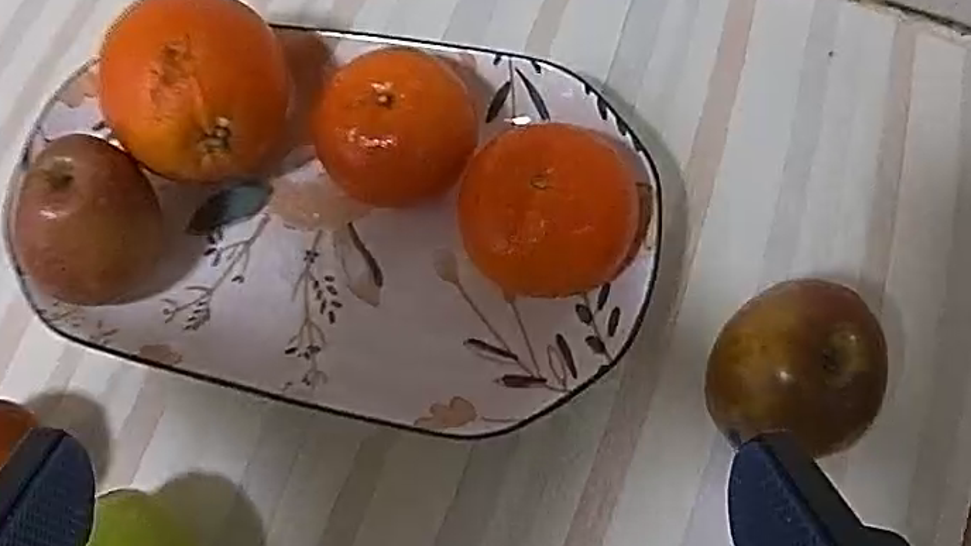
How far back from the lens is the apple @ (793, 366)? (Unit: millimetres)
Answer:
The camera is 255 mm from the apple @ (793, 366).
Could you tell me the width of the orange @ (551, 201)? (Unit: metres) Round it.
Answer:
About 0.06 m across.
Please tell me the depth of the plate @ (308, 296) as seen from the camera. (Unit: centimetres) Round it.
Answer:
34 cm.
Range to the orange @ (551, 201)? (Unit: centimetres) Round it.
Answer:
Its depth is about 29 cm.
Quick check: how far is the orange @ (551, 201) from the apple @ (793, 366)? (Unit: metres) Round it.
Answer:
Roughly 0.10 m in a straight line.
